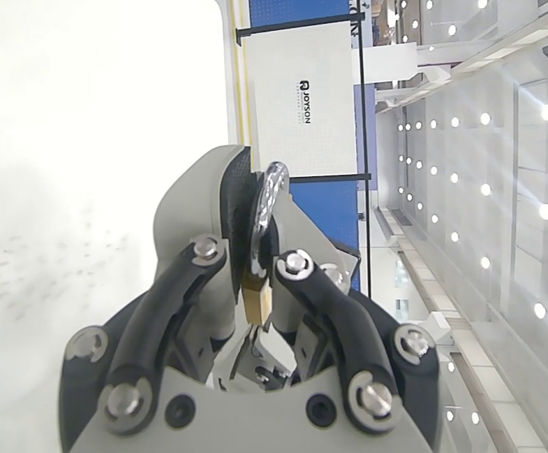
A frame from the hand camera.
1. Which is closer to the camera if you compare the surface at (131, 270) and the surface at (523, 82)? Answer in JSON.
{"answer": "surface at (131, 270)"}
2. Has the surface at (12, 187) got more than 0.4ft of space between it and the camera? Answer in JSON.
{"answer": true}
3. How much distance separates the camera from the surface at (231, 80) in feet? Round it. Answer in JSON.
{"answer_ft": 9}
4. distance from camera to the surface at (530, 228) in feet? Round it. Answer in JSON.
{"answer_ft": 15}
